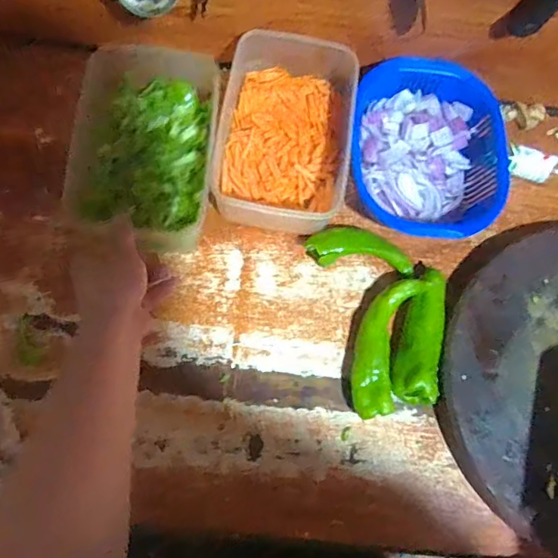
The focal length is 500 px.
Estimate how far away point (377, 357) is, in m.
0.520
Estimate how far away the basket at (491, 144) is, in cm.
59.6
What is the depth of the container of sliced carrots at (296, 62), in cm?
58.8
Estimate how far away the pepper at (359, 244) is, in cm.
58.1
